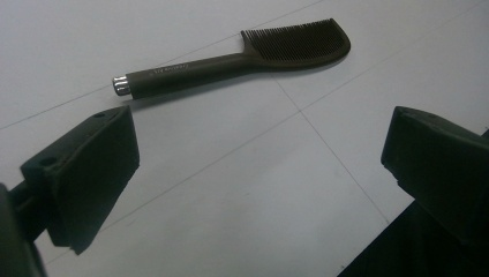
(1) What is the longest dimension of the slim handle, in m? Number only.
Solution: 0.100
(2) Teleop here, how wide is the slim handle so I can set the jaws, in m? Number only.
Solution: 0.018
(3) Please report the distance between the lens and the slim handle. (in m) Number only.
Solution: 0.184
